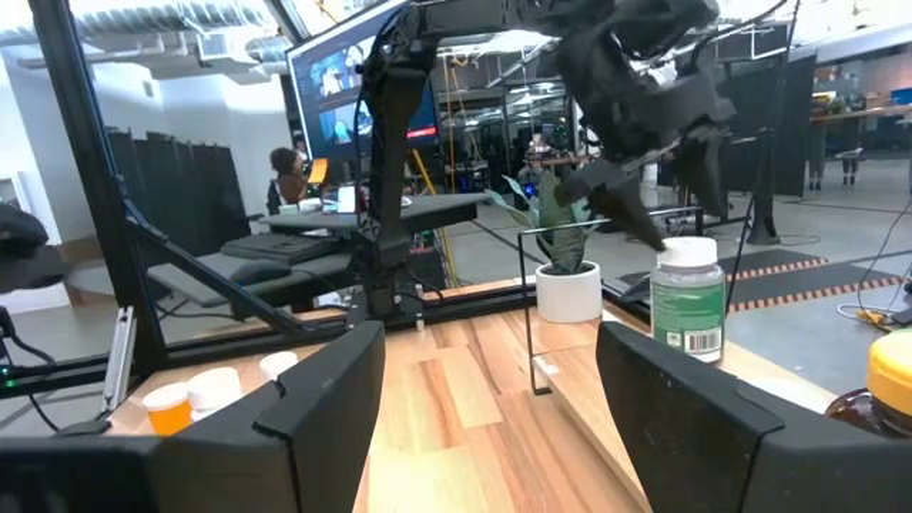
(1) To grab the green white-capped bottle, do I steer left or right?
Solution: right
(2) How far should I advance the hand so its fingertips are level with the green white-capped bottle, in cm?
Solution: 27.9
